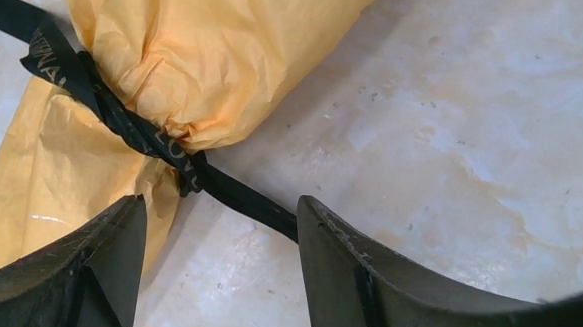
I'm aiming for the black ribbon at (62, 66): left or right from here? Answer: left
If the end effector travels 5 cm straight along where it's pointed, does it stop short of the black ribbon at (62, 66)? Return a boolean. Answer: True
